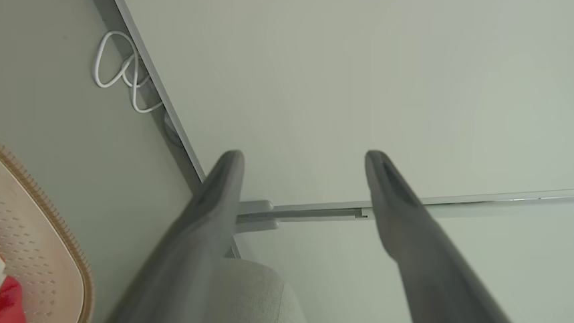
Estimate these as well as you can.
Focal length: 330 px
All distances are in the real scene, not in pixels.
Query: Judging from the image, how far is point x=200, y=35 from point x=47, y=174?
Result: 37.4 cm
Query: How far into the scene is point x=343, y=152, counting from the camera?
Result: 80.7 cm
Query: What distance is point x=278, y=144 from the camera at?
Result: 82.1 cm
Query: Can you see whether point x=63, y=99 or point x=188, y=164 is farther from the camera?
Result: Point x=188, y=164
Query: Camera distance of point x=123, y=61?
Result: 75.8 cm
Query: Checking: how far is point x=200, y=35 from my camera right now?
Result: 67.2 cm
Query: What distance separates point x=47, y=174 from the camera?
Result: 57.8 cm
